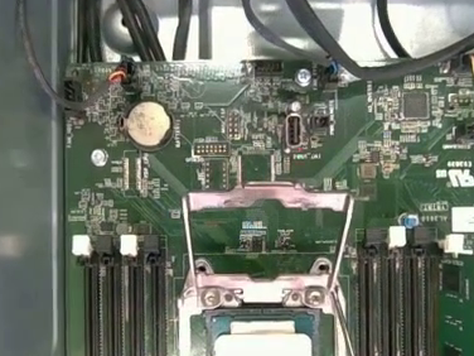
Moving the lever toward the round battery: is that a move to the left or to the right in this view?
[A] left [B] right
A
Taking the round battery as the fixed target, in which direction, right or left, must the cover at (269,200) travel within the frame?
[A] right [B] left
B
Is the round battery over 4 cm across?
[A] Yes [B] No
B
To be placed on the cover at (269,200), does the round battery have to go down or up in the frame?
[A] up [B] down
B
